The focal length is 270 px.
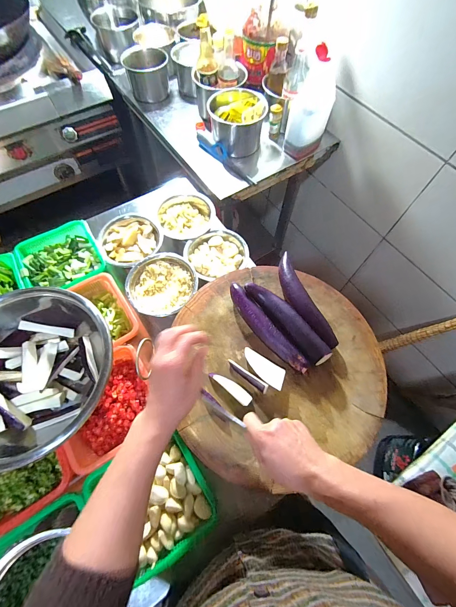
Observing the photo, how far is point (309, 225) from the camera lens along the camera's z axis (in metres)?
1.266

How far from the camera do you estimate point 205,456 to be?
44.7 cm

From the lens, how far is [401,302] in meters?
1.071

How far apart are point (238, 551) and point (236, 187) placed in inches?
43.45

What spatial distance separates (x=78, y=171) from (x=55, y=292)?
111.0cm

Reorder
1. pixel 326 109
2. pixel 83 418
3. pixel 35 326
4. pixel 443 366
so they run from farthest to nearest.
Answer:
1. pixel 443 366
2. pixel 326 109
3. pixel 35 326
4. pixel 83 418

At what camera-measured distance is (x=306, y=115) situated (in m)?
0.760

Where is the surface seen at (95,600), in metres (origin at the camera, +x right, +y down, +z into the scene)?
(-0.118, 0.264, 0.243)

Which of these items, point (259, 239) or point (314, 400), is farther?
point (259, 239)

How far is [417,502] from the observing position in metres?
0.292

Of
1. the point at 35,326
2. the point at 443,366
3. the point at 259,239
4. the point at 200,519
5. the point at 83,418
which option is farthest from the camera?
the point at 259,239

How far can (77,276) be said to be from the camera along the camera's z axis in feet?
2.052

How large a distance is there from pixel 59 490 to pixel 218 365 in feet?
1.050

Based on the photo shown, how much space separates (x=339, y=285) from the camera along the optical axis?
129.7 centimetres

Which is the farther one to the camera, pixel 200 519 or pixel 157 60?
pixel 157 60

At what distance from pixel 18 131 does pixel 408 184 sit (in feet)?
4.578

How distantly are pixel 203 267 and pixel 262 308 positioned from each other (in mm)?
201

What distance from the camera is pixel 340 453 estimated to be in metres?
0.454

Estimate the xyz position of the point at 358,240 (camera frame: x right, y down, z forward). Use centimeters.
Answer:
(52.0, -25.1, 109.6)

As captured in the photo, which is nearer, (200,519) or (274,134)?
(200,519)

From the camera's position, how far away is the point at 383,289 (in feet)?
3.652

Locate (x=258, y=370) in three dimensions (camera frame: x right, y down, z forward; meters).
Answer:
(0.056, 0.122, 0.496)

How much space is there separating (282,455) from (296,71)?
1003 mm
